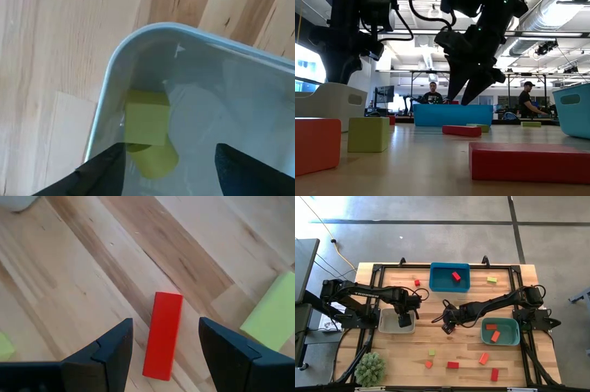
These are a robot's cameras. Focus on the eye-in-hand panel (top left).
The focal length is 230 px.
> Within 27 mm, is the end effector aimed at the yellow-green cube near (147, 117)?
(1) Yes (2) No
(1)
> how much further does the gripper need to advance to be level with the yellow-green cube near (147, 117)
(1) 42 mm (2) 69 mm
(1)
